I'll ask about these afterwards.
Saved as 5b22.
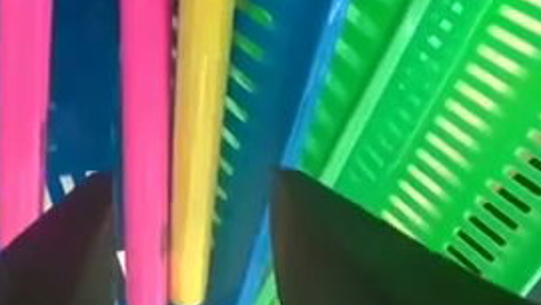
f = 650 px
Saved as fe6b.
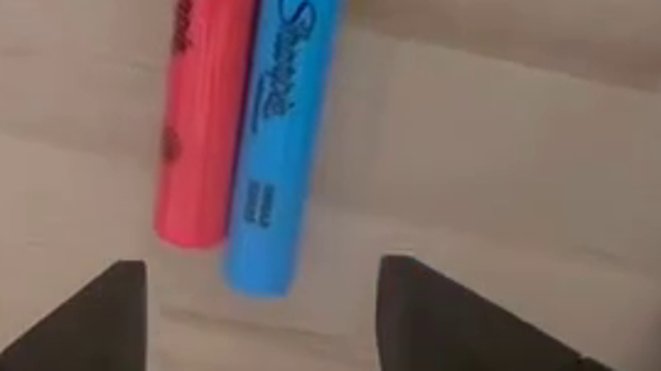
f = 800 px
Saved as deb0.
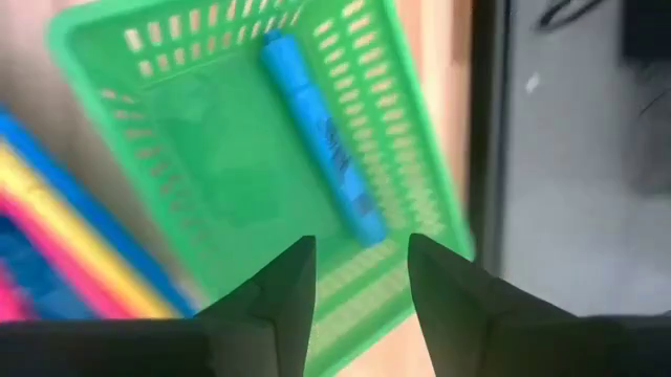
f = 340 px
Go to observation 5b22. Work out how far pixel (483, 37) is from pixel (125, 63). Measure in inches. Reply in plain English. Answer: Somewhere around 5.5 inches.
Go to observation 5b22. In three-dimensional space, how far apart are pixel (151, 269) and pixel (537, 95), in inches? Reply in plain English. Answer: Best guess: 5.3 inches.
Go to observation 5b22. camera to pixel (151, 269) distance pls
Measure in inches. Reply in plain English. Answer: It's about 5.5 inches away.
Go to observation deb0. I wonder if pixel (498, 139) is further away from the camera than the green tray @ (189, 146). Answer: yes
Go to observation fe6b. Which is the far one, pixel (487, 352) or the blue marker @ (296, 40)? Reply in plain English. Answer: It's the blue marker @ (296, 40).
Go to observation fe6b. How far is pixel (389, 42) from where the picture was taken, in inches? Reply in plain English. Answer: Depth: 7.2 inches.
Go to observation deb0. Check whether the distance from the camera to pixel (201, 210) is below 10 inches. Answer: yes
